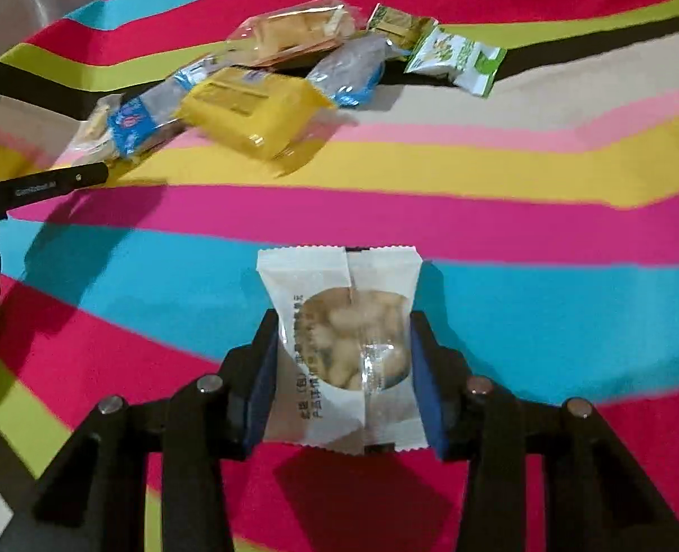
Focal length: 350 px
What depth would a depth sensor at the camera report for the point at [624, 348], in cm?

10.4

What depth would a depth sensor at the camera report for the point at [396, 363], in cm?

10.4

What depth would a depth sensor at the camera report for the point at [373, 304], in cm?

11.0

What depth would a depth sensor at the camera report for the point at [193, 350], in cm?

14.3

